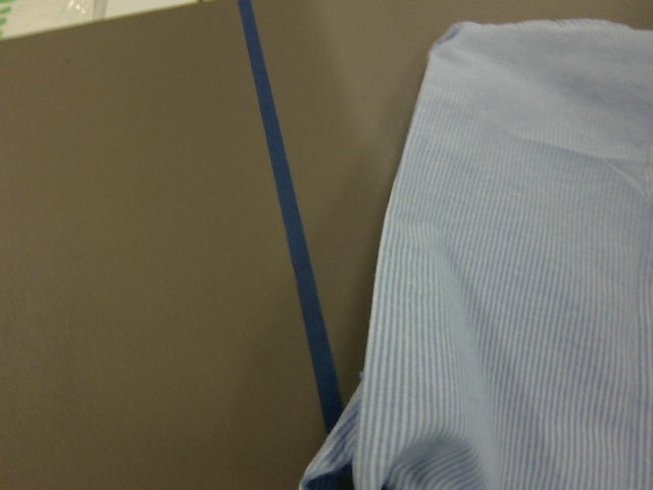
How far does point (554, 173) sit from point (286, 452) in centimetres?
20.5

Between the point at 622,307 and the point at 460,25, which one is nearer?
the point at 622,307

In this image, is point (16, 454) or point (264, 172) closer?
point (16, 454)

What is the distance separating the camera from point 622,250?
0.24 meters

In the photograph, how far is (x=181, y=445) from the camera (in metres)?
0.21

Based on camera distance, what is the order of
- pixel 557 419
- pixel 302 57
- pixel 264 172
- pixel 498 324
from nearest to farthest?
pixel 557 419, pixel 498 324, pixel 264 172, pixel 302 57

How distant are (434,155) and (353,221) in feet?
0.20

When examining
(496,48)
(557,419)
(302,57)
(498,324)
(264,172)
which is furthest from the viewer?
(302,57)

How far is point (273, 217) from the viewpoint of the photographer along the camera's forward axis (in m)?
0.27

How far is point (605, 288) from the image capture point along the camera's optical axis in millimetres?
231

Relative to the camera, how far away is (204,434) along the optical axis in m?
0.22

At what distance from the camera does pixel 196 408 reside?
222 mm

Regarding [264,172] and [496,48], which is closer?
[264,172]

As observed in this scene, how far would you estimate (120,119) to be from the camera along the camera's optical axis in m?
0.31

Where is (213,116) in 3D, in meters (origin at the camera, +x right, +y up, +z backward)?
(-0.074, 0.085, -0.309)

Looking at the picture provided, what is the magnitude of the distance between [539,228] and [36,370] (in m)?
0.27

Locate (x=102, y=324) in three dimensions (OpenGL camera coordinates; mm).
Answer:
(-116, -39, -245)

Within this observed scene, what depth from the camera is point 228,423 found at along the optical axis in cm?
21.8

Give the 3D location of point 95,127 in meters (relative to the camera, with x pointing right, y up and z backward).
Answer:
(-0.152, 0.079, -0.310)

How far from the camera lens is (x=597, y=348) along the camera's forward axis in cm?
21.7

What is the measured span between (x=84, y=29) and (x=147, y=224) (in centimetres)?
19.2

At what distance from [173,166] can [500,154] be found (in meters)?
0.20

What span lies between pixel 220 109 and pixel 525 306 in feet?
0.72
